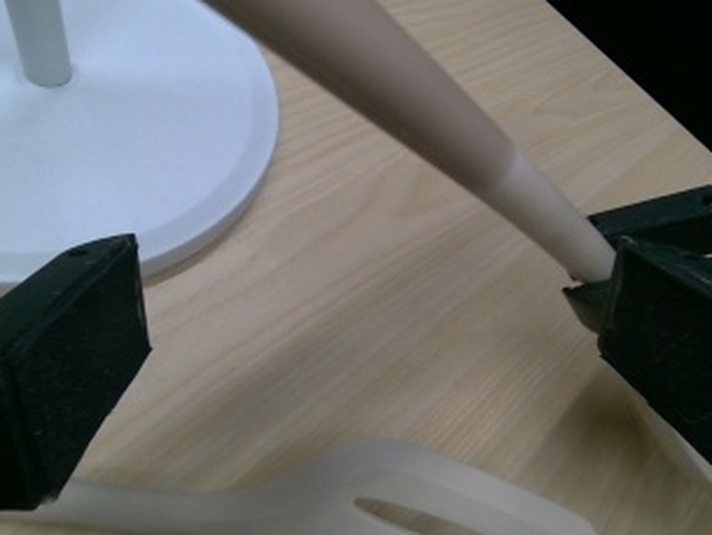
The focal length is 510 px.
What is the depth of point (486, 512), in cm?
15.1
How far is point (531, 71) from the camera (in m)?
0.39
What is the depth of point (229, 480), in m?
0.17
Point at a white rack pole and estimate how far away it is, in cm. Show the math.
Location: (31, 22)
Edges: (14, 34), (62, 25)
Apparent span = sqrt((62 - 14)^2 + (34 - 25)^2) = 49 px
Actual span: about 1.8 cm
Depth = focal length * actual span / apparent span = 510 * 1.8 / 49 = 18.7 cm
